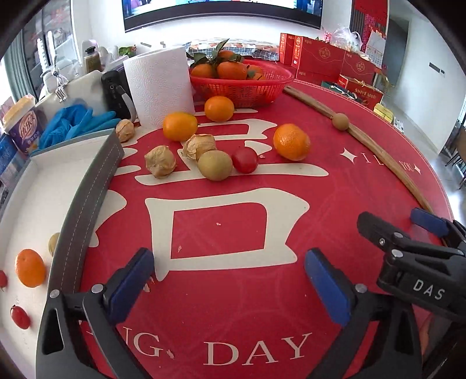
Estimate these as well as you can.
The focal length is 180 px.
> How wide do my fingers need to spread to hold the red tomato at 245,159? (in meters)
Around 0.022 meters across.
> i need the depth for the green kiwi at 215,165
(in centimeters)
13.3 centimeters, roughly.
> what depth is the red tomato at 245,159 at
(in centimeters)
It's roughly 14.1 centimeters from the lens.
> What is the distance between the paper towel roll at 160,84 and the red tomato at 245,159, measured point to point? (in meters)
Close to 0.131 meters.
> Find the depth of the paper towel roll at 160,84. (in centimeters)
15.9 centimeters, roughly.
